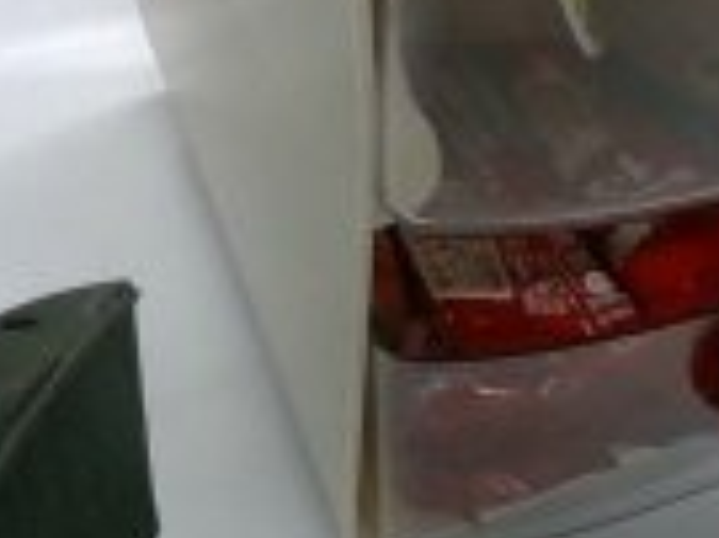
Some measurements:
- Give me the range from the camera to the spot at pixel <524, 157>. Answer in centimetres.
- 12.9 centimetres.
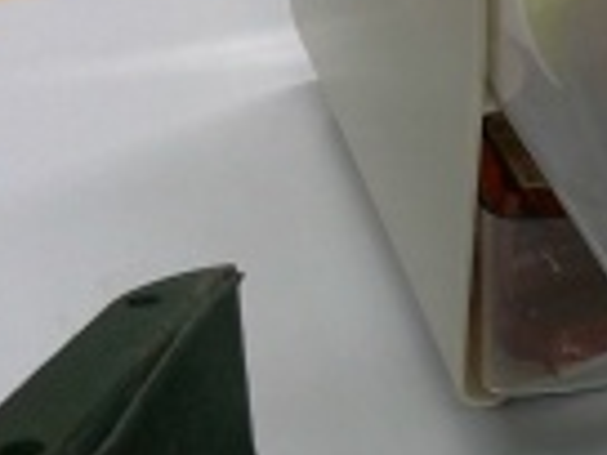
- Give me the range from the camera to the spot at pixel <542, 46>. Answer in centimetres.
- 13.4 centimetres.
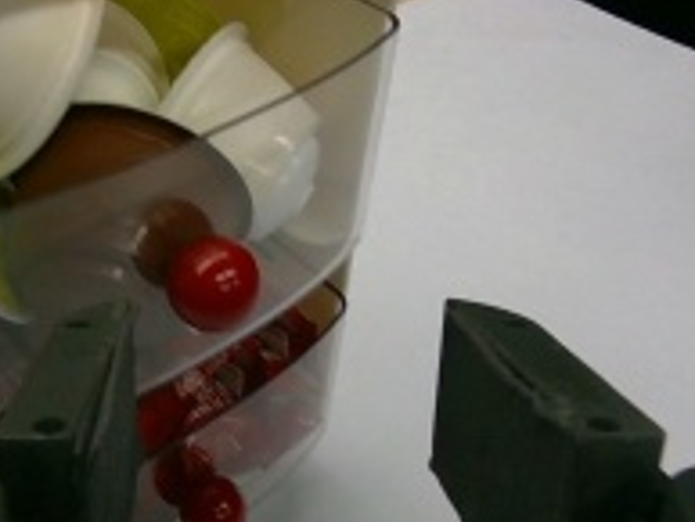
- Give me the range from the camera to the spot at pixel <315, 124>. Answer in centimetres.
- 16.2 centimetres.
